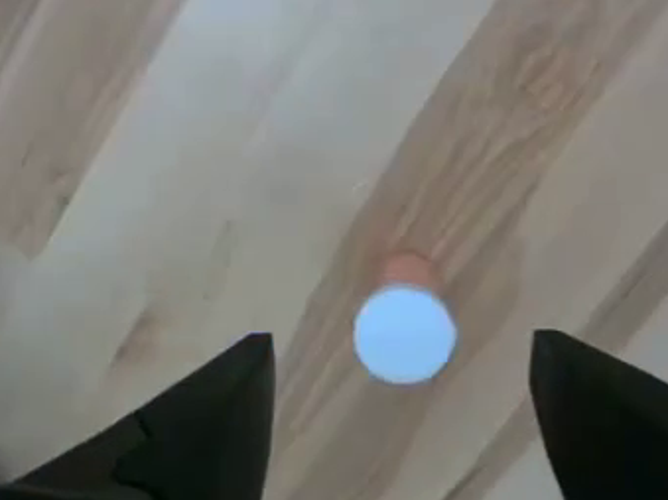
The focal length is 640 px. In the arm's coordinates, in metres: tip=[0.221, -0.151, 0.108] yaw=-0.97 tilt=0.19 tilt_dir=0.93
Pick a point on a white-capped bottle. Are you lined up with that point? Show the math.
White-capped bottle: at (404, 329)
Going straight down, the gripper lands at: (396, 285)
Offset right in the picture: about 0.003 m
Offset up in the picture: about -0.012 m
Picture right, in the arm's axes = (cos(yaw), sin(yaw)) = (cos(-0.97), sin(-0.97)) = (0.565, -0.825)
Picture up, in the arm's axes = (-sin(yaw), cos(yaw)) = (0.825, 0.565)
Move = offset right * picture right + offset up * picture up = 0.003 * (0.565, -0.825) + (-0.012) * (0.825, 0.565) = (-0.008, -0.009) m
Target = tip + move = (0.221, -0.151) + (-0.008, -0.009) = (0.213, -0.160) m
Distance to move = sqrt((-0.008)^2 + (-0.009)^2) = 0.012 m
Lined up (within 0.02 m)? 0.012 < 0.02, so yes
